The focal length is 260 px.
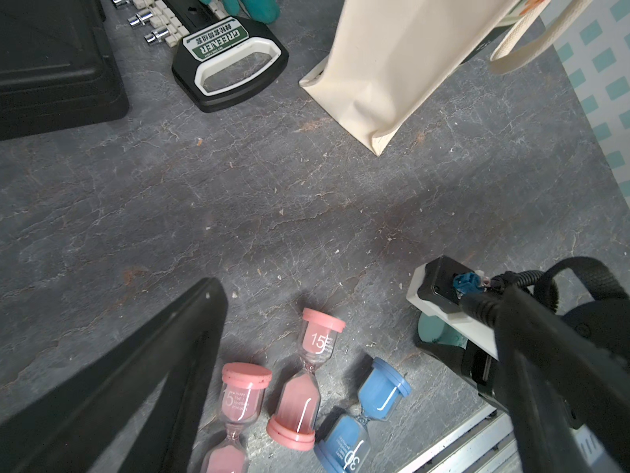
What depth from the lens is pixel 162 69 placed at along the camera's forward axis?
0.981 feet

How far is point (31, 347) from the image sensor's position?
221 millimetres

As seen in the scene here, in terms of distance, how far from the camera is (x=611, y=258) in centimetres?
44.7

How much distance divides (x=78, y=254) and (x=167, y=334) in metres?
0.257

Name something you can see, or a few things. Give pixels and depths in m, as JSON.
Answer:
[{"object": "blue hourglass", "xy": [364, 418], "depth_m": 0.278}]

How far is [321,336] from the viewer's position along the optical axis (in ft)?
0.872

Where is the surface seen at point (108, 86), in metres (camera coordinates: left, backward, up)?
(0.193, -0.251, 0.132)

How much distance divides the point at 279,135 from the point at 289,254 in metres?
0.136

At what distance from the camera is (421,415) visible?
299 mm

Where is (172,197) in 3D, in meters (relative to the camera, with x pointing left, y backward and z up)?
(0.153, -0.291, 0.040)

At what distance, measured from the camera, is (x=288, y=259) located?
1.016ft

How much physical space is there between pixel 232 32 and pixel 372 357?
38.7 cm

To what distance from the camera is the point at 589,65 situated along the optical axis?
49.6 cm

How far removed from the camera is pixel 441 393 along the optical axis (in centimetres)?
31.5

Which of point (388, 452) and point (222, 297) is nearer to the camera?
point (222, 297)

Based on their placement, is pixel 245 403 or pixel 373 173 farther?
pixel 373 173

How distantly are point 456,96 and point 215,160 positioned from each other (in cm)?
37.2

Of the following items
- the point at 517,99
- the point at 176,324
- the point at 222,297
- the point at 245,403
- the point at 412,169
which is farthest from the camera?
the point at 517,99
